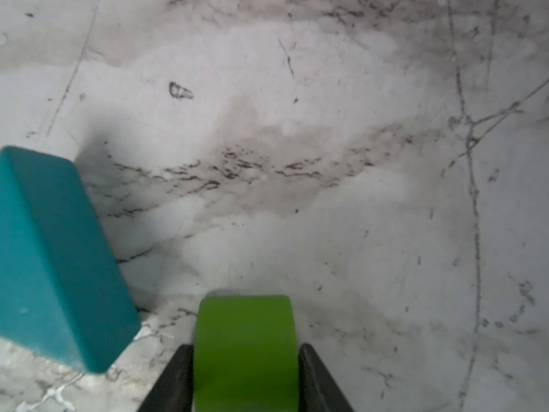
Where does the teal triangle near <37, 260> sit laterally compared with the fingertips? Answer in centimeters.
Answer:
left by 5.1 centimeters
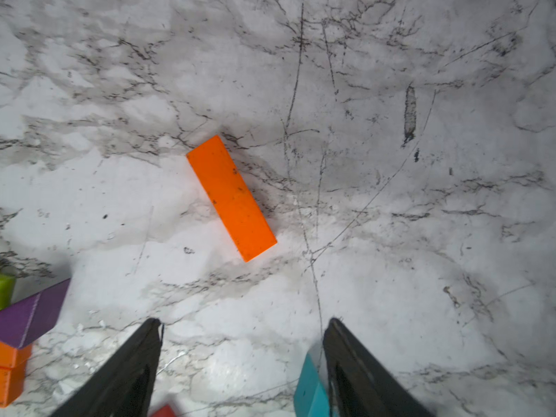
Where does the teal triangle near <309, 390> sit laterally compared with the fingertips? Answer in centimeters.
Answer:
right by 4.6 centimeters
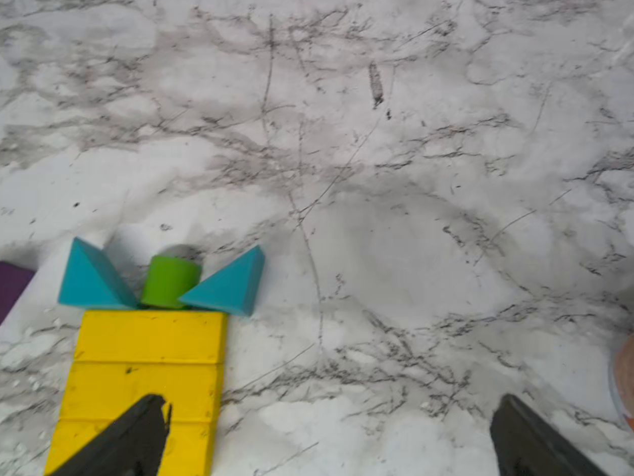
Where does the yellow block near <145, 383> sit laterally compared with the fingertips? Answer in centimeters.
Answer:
left by 11.5 centimeters
